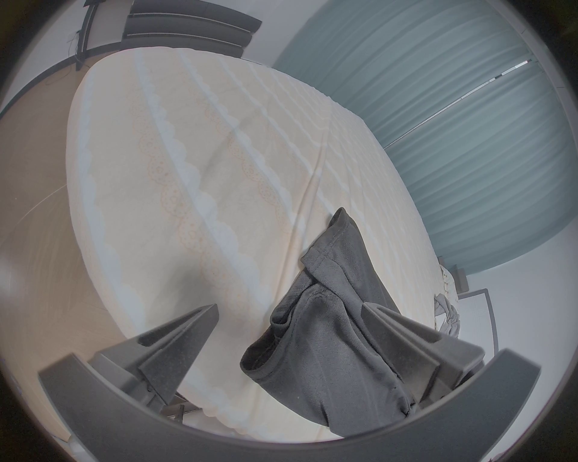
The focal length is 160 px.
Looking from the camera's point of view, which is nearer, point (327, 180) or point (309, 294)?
point (309, 294)

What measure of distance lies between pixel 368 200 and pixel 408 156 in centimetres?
133.7

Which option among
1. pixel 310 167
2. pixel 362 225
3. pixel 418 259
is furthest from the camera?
pixel 418 259

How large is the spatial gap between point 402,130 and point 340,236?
154.6 centimetres

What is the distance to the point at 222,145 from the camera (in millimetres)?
136

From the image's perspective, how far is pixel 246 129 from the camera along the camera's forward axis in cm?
16.6

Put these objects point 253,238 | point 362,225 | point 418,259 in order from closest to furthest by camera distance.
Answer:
point 253,238, point 362,225, point 418,259

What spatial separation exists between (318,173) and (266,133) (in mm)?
92

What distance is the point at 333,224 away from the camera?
0.19 metres

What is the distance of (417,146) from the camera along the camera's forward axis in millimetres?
1004

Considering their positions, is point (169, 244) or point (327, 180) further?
point (327, 180)

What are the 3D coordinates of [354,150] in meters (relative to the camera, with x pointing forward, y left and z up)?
(0.406, -0.195, 0.237)

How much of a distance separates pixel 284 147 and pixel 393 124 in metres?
1.51

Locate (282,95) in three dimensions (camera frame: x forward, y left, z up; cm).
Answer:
(27.9, 1.1, 30.4)

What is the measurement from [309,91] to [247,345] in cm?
65.5

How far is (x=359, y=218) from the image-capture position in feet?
0.84

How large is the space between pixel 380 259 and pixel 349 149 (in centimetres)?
29.6

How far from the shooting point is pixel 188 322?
0.06 metres

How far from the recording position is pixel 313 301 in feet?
0.41

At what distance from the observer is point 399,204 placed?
0.53m

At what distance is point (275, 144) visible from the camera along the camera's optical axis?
18.7cm

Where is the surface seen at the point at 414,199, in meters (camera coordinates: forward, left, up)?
(1.228, -1.213, 0.306)
